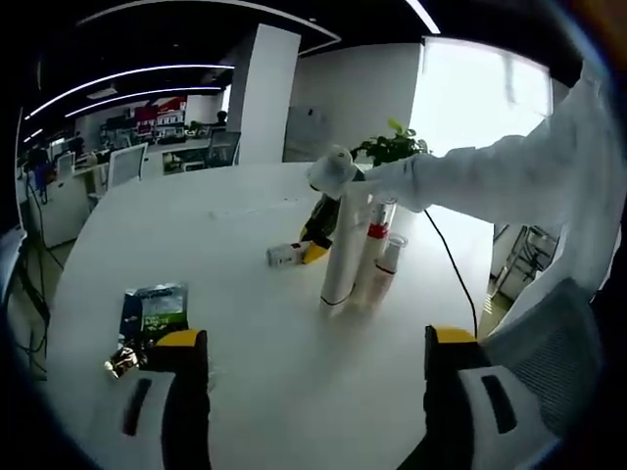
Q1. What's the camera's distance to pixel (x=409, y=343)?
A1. It's about 240 mm away.

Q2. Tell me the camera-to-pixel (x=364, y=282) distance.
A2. The depth is 277 mm.

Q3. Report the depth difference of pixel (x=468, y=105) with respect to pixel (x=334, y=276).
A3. Something like 1324 mm.

